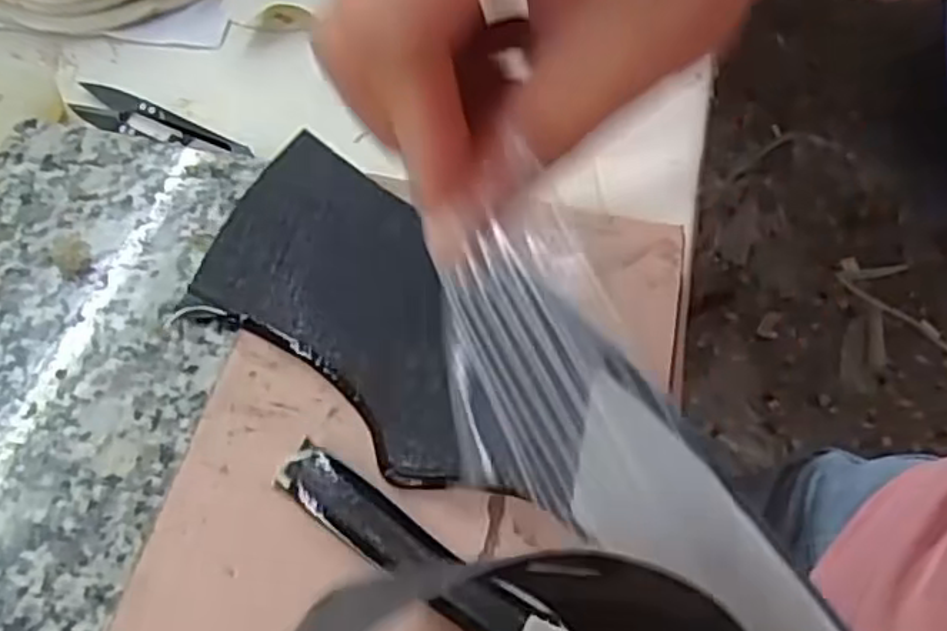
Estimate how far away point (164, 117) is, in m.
0.392
